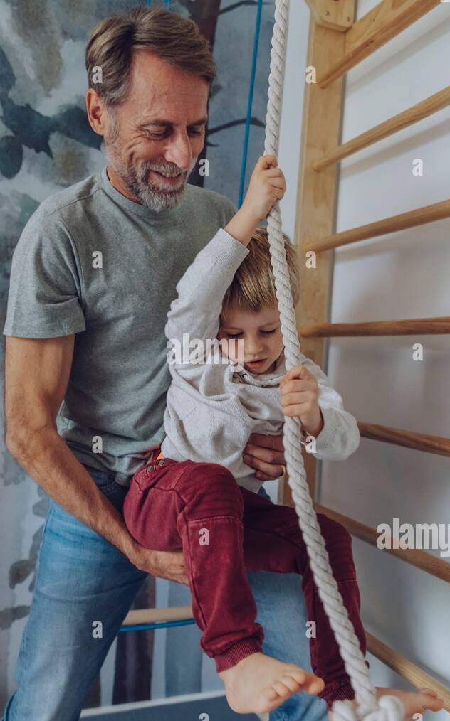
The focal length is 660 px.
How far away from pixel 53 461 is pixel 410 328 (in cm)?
69

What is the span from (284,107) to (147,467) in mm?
1226

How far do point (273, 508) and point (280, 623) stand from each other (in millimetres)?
216

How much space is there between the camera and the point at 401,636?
4.31 feet

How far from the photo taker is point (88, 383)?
131 cm

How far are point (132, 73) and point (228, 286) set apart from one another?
0.44 meters

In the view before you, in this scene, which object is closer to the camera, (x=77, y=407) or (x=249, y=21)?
(x=77, y=407)

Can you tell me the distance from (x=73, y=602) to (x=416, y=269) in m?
0.92

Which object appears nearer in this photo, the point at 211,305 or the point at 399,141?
the point at 211,305

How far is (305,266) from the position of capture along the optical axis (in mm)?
1583

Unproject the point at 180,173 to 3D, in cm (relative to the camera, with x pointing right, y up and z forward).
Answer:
(-8, 35, 123)

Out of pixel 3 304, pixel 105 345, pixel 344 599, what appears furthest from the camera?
pixel 3 304

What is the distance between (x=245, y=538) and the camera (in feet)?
3.77

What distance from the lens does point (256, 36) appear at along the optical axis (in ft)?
5.49

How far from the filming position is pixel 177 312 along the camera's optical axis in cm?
113

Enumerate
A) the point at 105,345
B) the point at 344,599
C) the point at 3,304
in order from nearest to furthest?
1. the point at 344,599
2. the point at 105,345
3. the point at 3,304

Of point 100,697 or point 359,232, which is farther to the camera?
point 100,697

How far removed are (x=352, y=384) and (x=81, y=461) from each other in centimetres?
64

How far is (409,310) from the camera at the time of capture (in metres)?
1.33

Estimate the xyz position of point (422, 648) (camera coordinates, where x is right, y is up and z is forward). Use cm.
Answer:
(38, -56, 126)

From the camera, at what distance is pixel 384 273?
1.41 m

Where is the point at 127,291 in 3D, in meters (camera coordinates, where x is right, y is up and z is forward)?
(-0.19, 0.13, 1.28)

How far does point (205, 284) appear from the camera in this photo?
3.57ft
